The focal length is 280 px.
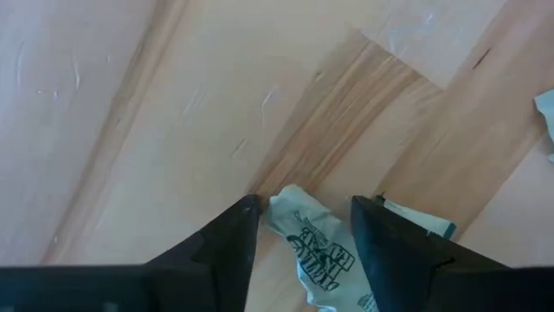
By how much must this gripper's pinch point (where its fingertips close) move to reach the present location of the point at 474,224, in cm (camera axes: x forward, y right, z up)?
(0.4, 7.0, -0.8)

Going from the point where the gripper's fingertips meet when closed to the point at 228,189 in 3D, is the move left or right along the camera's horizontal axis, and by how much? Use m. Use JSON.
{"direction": "left", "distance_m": 0.029}

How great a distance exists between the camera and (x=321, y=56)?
96 mm

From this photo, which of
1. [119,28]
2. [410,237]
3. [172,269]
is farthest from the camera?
[119,28]

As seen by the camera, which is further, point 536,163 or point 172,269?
point 536,163

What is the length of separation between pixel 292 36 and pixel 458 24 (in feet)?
0.187

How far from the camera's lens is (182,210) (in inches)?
4.21

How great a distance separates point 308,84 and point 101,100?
0.236 ft

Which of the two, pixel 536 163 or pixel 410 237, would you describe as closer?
pixel 410 237

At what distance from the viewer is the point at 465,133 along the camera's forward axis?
0.341 ft

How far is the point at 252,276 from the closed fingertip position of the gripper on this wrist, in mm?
37

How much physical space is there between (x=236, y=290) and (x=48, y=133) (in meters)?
0.086

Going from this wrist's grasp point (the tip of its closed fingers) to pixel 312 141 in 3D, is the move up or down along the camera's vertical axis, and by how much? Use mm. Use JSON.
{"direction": "up", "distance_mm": 25}

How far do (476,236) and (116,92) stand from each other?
0.489 ft

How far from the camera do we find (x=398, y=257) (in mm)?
72

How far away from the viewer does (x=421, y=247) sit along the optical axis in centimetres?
6.6

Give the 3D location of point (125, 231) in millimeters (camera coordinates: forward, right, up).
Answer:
(108, -60, -28)

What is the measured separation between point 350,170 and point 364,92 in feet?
0.095

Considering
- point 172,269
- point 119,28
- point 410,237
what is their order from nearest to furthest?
point 172,269 → point 410,237 → point 119,28

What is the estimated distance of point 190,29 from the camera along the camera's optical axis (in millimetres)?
92

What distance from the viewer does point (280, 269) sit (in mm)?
115

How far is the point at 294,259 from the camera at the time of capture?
4.49 inches

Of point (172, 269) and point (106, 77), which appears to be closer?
point (172, 269)

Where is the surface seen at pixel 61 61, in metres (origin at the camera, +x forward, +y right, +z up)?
(0.093, -0.073, 0.032)

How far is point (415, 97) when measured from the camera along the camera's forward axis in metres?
0.100

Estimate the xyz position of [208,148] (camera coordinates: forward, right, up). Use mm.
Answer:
(102, -26, 4)

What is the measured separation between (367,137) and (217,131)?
0.054m
